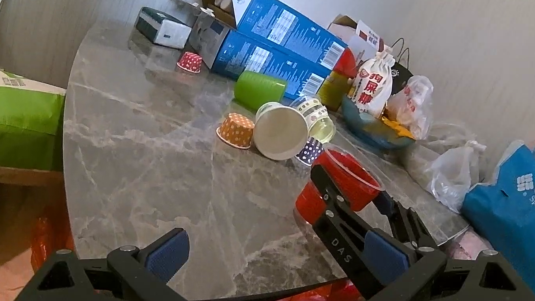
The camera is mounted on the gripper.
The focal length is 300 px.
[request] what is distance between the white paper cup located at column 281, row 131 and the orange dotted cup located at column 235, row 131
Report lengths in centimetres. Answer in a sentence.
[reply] The real-world distance between the white paper cup located at column 281, row 131 and the orange dotted cup located at column 235, row 131 is approximately 5.8 centimetres.
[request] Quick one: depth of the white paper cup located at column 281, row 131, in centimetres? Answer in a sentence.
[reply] Looking through the camera, the white paper cup located at column 281, row 131 is about 37.0 centimetres away.
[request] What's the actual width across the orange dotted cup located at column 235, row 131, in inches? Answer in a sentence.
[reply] Side to side, the width of the orange dotted cup located at column 235, row 131 is about 1.6 inches.
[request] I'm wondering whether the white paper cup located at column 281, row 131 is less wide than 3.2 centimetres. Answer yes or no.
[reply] no
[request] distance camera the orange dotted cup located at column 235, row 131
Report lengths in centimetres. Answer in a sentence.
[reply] The orange dotted cup located at column 235, row 131 is at a depth of 35.5 centimetres.
